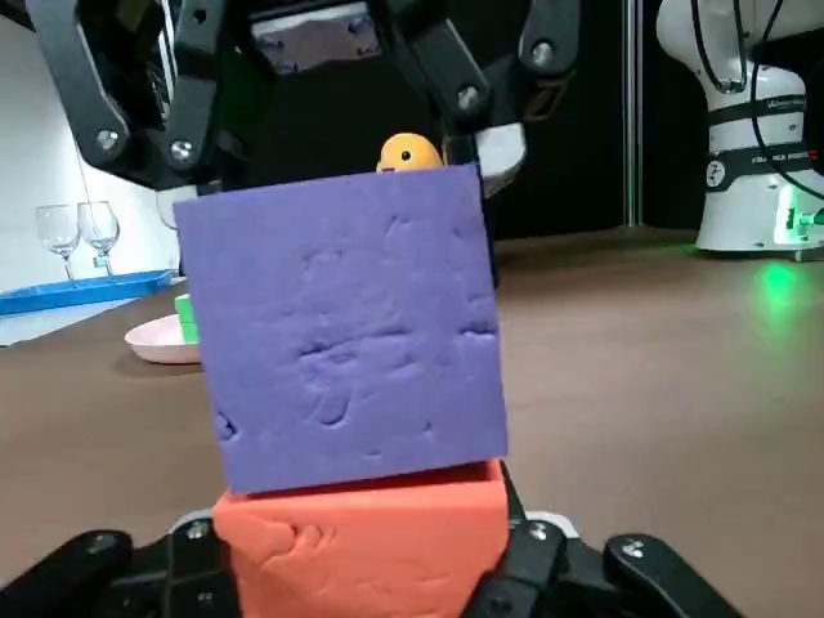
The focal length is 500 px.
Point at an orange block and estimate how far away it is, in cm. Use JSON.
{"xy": [362, 547], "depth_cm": 9.7}
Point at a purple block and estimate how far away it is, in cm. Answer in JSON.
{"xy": [341, 335], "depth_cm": 9.0}
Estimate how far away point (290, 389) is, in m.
0.092
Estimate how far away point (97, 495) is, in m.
0.235
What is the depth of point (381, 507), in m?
0.096
